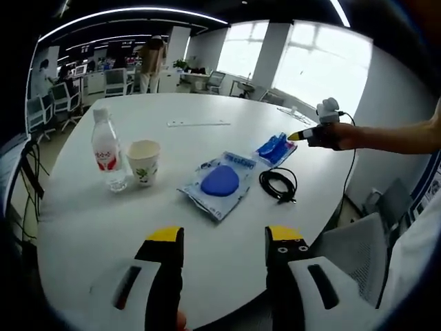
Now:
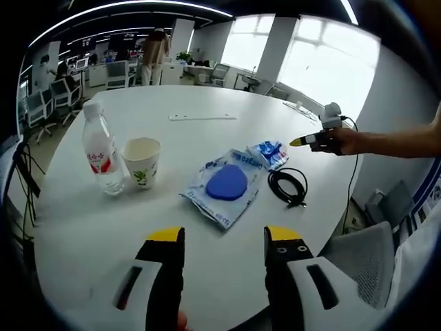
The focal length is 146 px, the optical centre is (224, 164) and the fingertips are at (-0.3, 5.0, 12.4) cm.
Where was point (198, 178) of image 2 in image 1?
[194, 176]
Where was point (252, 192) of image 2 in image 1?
[243, 189]
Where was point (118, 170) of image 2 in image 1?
[122, 169]
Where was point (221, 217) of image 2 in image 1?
[215, 210]
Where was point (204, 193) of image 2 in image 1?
[200, 189]
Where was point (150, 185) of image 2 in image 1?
[151, 182]
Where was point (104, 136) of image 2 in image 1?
[111, 137]
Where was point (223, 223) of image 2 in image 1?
[216, 215]
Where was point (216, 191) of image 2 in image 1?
[210, 188]
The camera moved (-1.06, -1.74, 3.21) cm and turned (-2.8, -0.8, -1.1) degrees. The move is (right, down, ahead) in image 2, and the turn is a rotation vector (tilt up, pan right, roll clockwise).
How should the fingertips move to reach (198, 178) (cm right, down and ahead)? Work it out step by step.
Match in image 1: (194, 176)
Lens distortion: too large to triangulate
Estimated depth ≈ 29.8 cm
Right of the camera = (x − centre x) × depth ÷ focal length = (198 − 224) × 29.8 ÷ 146 = -5.3 cm
Down from the camera = (y − centre y) × depth ÷ focal length = (178 − 164) × 29.8 ÷ 146 = 2.9 cm
From the fingertips = (right, down, depth) − fingertips = (-5.3, 2.9, 29.8) − (-0.3, 5.0, 12.4) = (-5.0, -2.1, 17.4) cm
Would the fingertips close on that exact spot? no
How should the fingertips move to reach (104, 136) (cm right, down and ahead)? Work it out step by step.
Match in image 1: (111, 137)
Lens distortion: too large to triangulate
Estimated depth ≈ 15.2 cm
Right of the camera ≈ -17.1 cm
Down from the camera ≈ -4.0 cm
From the fingertips = (right, down, depth) − fingertips = (-17.1, -4.0, 15.2) − (-0.3, 5.0, 12.4) = (-16.8, -9.0, 2.8) cm
Would the fingertips close on that exact spot? no
